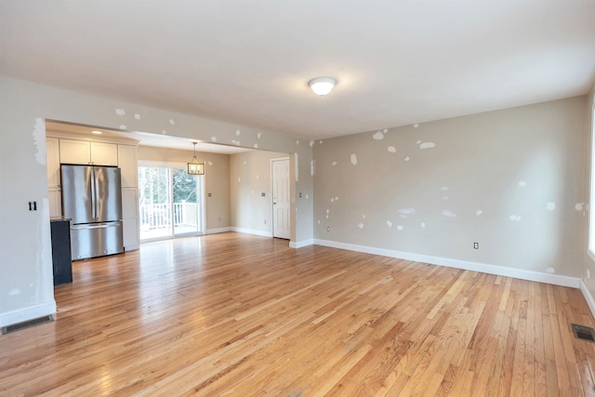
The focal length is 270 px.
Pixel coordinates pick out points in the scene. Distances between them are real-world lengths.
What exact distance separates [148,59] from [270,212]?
5560mm

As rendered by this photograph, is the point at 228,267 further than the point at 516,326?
Yes

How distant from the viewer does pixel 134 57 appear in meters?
2.32

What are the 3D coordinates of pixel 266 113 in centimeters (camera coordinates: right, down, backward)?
(-46, -125, -407)

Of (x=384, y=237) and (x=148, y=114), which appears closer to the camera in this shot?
(x=148, y=114)

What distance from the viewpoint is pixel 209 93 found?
3.17 meters

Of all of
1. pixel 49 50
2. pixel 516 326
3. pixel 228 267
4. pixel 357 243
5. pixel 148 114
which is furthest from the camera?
pixel 357 243

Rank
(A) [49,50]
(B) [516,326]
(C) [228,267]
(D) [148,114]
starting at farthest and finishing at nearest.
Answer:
1. (C) [228,267]
2. (D) [148,114]
3. (B) [516,326]
4. (A) [49,50]

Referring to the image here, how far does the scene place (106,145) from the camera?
5.57 metres

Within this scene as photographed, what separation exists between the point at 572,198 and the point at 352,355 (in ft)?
11.9

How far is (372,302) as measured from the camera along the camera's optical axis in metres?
3.18

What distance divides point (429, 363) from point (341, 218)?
3.98 metres

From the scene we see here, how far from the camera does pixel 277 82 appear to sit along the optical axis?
288cm

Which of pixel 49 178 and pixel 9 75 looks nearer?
pixel 9 75

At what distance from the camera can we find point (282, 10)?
1723 mm

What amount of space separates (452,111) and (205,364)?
4.40 m

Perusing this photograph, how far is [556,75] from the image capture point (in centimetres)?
281

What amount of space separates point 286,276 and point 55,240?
3296 millimetres

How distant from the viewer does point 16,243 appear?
275 cm

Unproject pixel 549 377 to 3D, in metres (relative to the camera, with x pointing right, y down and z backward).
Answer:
(1.77, 1.25, -1.92)

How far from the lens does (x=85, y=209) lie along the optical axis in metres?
5.15

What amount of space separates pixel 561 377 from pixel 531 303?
1.46 metres

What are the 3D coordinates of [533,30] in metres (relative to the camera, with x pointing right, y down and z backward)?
(1.70, -1.21, -1.98)
